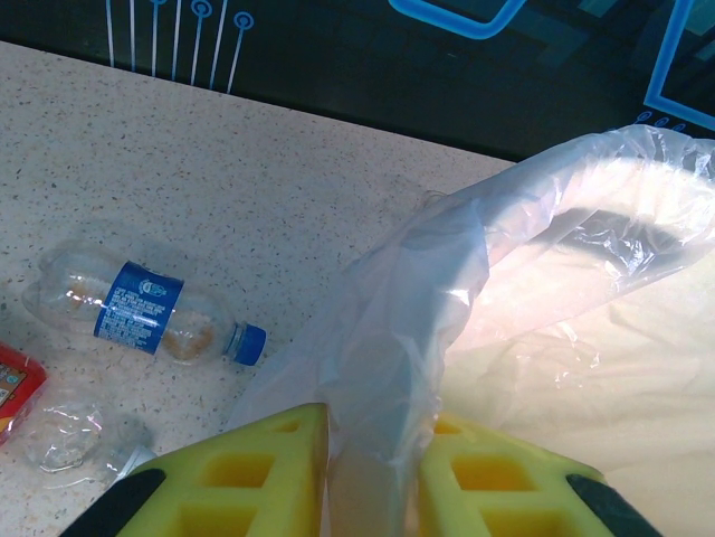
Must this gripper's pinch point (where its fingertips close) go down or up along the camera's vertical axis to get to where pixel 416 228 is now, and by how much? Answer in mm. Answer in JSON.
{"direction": "up", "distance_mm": 44}

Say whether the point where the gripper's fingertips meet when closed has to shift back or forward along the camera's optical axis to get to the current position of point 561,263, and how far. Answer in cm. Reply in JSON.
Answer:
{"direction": "forward", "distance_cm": 9.0}

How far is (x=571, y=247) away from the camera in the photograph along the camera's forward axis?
0.17m

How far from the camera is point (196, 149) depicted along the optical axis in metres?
0.42

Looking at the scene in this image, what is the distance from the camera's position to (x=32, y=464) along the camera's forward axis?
277 millimetres

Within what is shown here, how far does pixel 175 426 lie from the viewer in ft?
1.05

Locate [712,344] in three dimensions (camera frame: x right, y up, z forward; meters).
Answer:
(0.175, -0.037, 0.212)

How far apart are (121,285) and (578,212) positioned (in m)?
0.27

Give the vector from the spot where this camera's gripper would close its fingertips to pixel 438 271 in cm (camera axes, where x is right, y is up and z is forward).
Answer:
(1.5, 3.4, -0.4)

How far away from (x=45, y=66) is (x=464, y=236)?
45.6 centimetres

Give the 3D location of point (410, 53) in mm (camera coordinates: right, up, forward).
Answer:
(55, 220, 444)

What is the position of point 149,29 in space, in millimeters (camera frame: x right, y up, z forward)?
(-189, 216, 390)

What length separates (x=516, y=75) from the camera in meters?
0.49

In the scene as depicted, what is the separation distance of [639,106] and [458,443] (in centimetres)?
64.0

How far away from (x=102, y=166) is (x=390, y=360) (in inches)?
15.18

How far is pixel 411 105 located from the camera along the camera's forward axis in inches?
20.11

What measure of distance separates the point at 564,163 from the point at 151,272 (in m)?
0.28

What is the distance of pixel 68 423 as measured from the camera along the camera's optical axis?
293 millimetres

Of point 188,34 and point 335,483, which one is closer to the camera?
point 335,483

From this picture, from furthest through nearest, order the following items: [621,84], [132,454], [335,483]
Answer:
[621,84] > [132,454] > [335,483]

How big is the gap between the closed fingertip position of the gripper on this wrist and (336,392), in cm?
1.5

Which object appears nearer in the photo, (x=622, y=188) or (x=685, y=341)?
(x=622, y=188)

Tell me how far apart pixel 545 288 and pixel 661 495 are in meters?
0.15

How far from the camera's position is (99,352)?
0.32 metres

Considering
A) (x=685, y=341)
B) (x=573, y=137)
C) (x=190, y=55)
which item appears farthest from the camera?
(x=573, y=137)

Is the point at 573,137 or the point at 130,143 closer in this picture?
the point at 130,143

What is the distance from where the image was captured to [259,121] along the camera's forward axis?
0.46 metres
